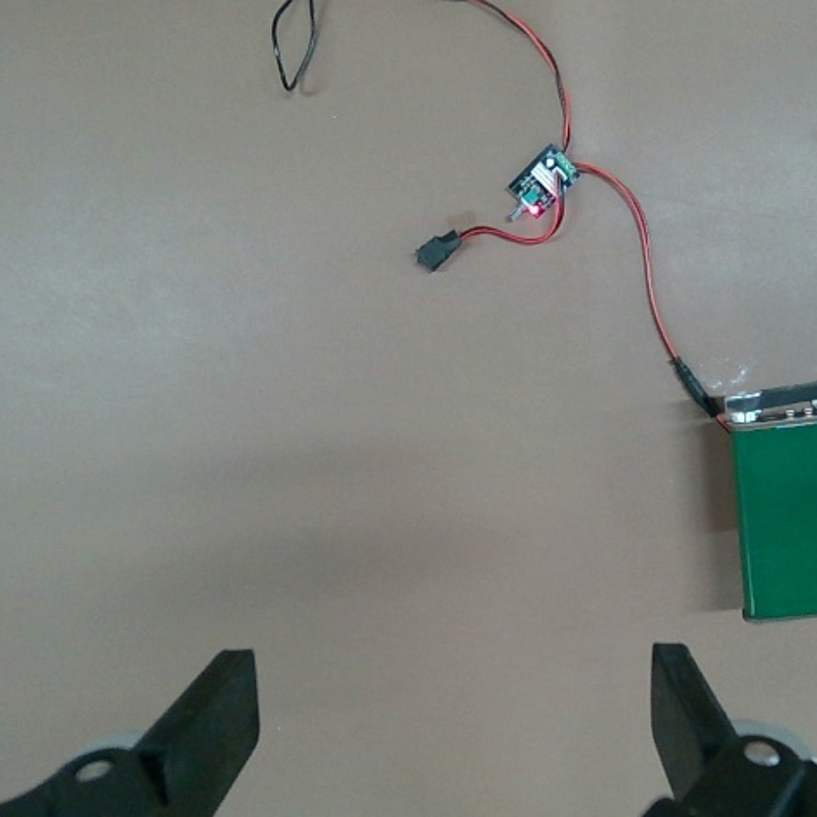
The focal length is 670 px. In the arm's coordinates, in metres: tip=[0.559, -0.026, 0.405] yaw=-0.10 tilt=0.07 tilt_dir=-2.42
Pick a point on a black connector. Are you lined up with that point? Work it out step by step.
Black connector: pixel (438, 250)
Where the gripper would land: (513, 413)
Offset right in the image ≈ -0.057 m
Offset up in the image ≈ 0.137 m
Image right, in the arm's axes = (cos(yaw), sin(yaw)) = (cos(-0.10), sin(-0.10)) = (0.995, -0.100)
Image up, in the arm's axes = (-sin(yaw), cos(yaw)) = (0.100, 0.995)
Move = offset right × image right + offset up × image up = -0.057 × (0.995, -0.100) + 0.137 × (0.100, 0.995) = (-0.043, 0.142) m
Goal = tip + move = (0.559, -0.026) + (-0.043, 0.142) = (0.516, 0.116) m
Distance to move = √((-0.043)² + 0.142²) = 0.148 m
Lined up (within 0.02 m)? 0.148 ≥ 0.02, so no
